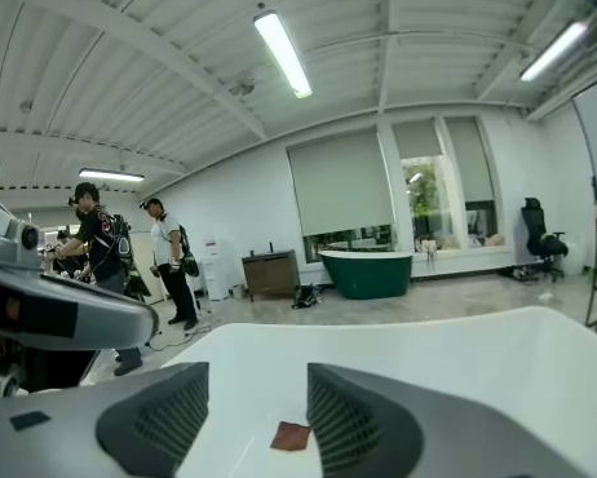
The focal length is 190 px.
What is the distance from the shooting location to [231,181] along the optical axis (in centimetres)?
357.4

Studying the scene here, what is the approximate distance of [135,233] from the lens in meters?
3.624

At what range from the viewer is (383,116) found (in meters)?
3.022

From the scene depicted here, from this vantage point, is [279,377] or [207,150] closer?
[279,377]

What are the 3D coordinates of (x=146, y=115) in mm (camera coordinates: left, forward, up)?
(1847, 1884, 1702)

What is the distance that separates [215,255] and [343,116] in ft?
10.453

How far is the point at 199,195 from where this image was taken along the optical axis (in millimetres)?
3724

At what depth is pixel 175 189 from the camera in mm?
3845

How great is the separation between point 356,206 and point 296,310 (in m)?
1.963

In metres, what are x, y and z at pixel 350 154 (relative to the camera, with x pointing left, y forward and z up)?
(-0.896, 3.248, 1.411)

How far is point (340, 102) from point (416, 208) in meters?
2.041

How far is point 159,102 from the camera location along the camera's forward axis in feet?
5.890

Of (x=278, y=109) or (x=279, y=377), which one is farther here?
(x=278, y=109)

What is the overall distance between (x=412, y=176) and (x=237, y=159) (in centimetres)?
307.7

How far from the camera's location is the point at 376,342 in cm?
65.6

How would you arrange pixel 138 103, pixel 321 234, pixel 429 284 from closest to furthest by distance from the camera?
1. pixel 138 103
2. pixel 429 284
3. pixel 321 234

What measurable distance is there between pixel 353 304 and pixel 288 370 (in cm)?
190.0

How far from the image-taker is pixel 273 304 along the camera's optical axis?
2776mm

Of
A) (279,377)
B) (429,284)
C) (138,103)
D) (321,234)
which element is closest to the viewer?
(279,377)

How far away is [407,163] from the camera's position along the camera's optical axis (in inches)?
121.19

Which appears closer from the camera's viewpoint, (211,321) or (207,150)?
(211,321)

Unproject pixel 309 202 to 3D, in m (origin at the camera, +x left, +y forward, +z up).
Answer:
(-0.194, 3.401, 0.630)

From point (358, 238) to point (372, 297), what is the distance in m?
1.144
